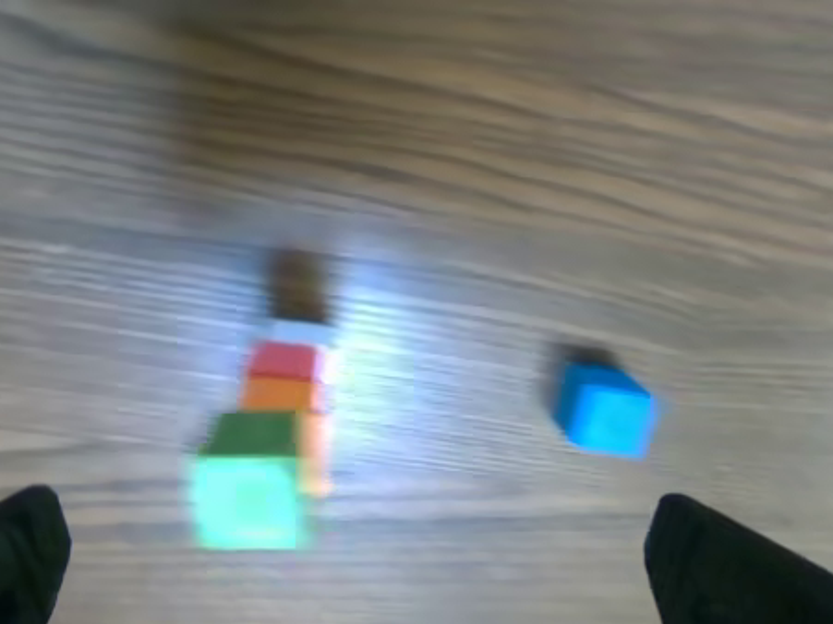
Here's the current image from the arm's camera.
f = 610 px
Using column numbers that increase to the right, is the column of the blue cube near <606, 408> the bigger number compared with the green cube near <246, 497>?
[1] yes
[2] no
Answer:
[1]
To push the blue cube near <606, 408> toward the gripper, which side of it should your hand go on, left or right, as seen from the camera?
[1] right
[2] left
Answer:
[1]
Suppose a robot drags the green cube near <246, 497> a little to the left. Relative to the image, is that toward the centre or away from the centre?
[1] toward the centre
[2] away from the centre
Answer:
[2]
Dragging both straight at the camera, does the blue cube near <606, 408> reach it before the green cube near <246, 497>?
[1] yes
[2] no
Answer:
[2]
